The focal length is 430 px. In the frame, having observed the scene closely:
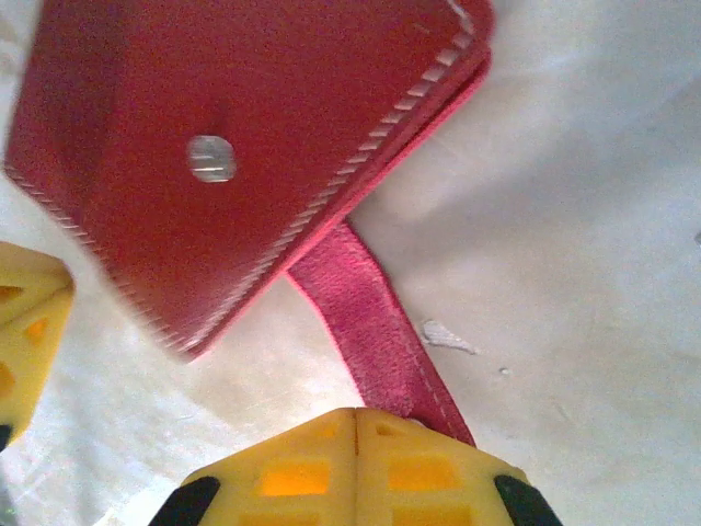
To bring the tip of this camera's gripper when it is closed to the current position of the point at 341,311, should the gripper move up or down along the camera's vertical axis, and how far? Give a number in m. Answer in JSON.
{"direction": "up", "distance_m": 0.025}

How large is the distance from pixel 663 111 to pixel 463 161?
0.030 meters

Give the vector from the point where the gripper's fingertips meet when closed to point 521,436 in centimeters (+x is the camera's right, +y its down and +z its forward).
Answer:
(3.7, 0.2, 0.1)

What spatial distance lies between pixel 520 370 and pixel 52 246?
0.153 m

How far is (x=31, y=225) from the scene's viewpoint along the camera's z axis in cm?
14.8

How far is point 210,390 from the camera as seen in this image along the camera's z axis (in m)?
0.138

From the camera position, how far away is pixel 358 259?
3.66 inches

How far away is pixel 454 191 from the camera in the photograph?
8.0 centimetres

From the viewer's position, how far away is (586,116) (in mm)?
67

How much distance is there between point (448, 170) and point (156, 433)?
151 millimetres

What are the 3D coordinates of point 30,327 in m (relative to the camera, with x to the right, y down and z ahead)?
(-0.074, 0.014, 0.099)

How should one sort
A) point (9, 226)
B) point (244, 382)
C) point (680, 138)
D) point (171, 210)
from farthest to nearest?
point (9, 226), point (244, 382), point (171, 210), point (680, 138)

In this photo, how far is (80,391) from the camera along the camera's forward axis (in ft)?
0.591

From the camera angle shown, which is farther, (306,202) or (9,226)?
(9,226)

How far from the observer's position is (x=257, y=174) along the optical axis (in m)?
0.080

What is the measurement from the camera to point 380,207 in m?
0.088

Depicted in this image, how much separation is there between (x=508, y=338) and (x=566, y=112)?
1.70 inches

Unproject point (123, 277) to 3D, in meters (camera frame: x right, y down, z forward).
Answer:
(-0.058, 0.003, 0.109)

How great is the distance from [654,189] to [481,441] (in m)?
0.064

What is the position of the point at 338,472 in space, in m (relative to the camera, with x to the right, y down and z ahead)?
(-0.002, 0.031, 0.065)

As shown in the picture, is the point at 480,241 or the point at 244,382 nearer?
the point at 480,241

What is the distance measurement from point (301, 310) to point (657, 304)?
7.4 centimetres

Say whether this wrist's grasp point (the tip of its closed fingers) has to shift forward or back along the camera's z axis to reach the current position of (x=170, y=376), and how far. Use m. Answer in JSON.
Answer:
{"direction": "forward", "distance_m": 0.052}

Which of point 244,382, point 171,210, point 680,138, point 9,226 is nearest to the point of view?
point 680,138

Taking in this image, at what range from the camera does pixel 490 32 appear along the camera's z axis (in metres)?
0.067

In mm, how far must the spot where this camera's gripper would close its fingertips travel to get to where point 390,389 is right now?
12

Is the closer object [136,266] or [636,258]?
[636,258]
